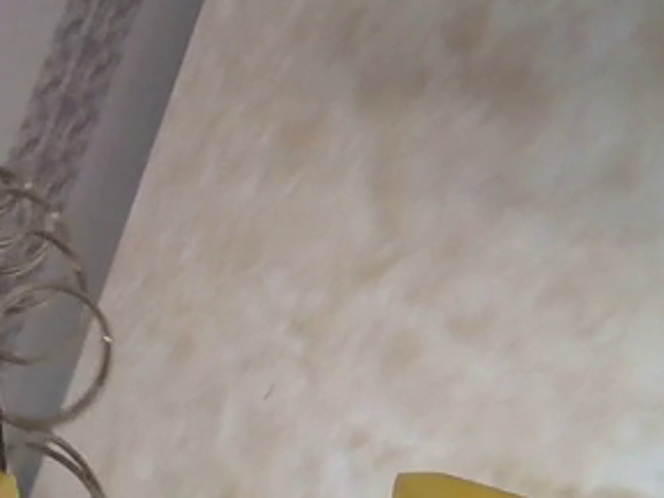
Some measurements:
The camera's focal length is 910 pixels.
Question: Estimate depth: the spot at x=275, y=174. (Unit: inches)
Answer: 25.2 inches

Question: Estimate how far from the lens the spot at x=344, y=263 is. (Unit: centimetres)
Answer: 55.5 centimetres

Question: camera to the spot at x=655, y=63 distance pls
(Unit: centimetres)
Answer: 43.1 centimetres

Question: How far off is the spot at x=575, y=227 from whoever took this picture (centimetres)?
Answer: 43.9 centimetres

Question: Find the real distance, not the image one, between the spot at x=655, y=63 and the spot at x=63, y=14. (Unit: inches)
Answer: 21.8 inches

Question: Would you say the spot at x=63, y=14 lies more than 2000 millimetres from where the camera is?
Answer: no

